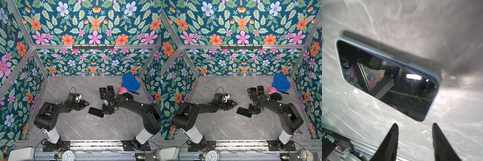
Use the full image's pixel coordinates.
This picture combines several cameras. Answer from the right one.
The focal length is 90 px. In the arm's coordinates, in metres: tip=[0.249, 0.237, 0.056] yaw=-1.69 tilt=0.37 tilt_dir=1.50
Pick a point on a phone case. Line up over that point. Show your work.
Phone case: pixel (435, 94)
Spot straight below the gripper: (423, 99)
Offset right in the picture ≈ 0.015 m
Offset up in the picture ≈ 0.011 m
Picture right, in the arm's axes = (cos(yaw), sin(yaw)) = (cos(-1.69), sin(-1.69)) = (-0.119, -0.993)
Picture up, in the arm's axes = (-sin(yaw), cos(yaw)) = (0.993, -0.119)
Move = offset right × picture right + offset up × picture up = 0.015 × (-0.119, -0.993) + 0.011 × (0.993, -0.119) = (0.009, -0.016) m
Goal = tip + move = (0.249, 0.237) + (0.009, -0.016) = (0.258, 0.221) m
Length of the move = √(0.009² + (-0.016)²) = 0.018 m
Lined up before the move (within 0.02 m)? 0.018 < 0.02, so yes
